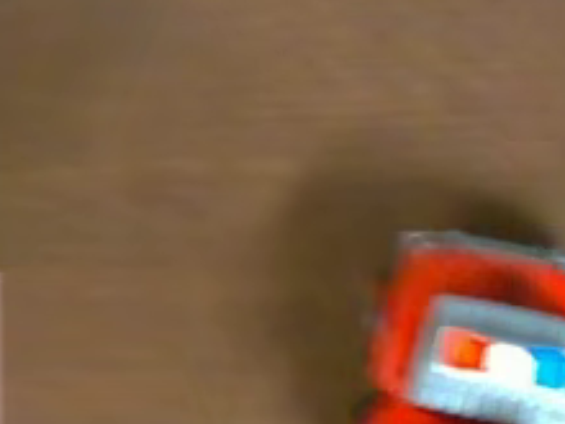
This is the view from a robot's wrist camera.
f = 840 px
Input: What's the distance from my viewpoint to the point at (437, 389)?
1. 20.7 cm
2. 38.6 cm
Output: 1
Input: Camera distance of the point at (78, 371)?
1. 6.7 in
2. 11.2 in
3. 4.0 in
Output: 2
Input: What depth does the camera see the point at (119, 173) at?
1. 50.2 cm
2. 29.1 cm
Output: 2
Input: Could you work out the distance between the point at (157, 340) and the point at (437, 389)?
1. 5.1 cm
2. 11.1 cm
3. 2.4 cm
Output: 2
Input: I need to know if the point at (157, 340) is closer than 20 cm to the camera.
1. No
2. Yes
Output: 1
